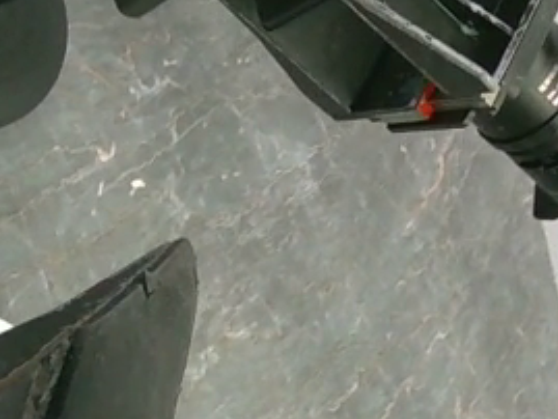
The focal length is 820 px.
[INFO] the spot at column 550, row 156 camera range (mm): 337
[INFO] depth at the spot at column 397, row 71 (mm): 326
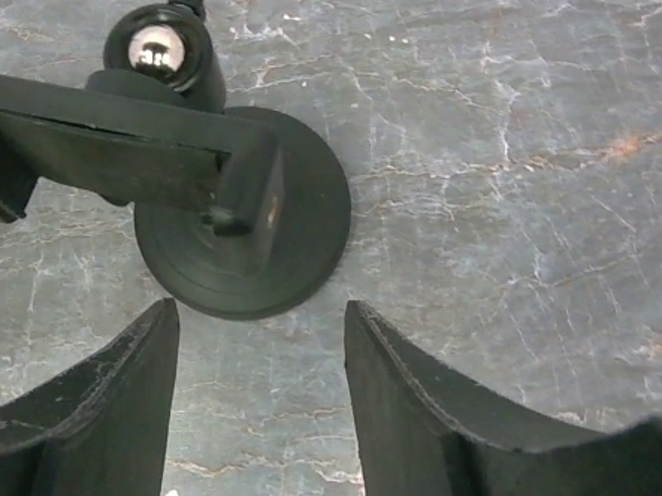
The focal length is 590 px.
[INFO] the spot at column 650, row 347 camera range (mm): 303
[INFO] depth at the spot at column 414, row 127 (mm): 319
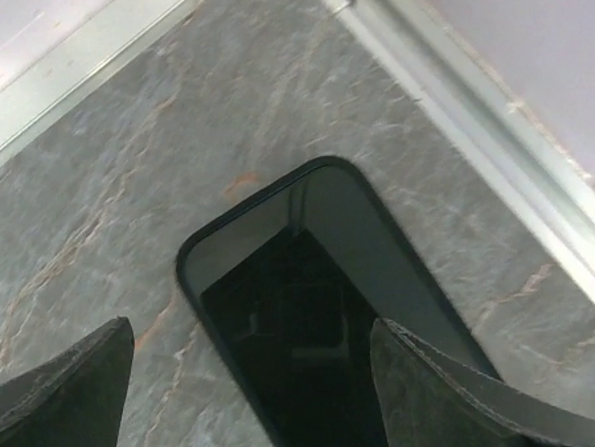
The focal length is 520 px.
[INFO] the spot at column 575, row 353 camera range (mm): 183
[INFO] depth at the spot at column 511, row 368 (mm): 182
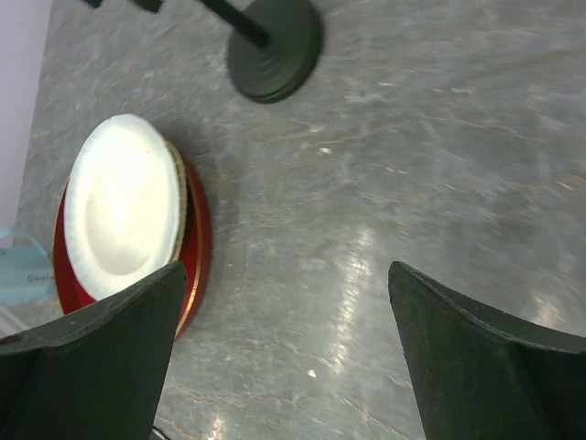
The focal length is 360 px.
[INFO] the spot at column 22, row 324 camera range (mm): 615
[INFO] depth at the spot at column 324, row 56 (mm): 337
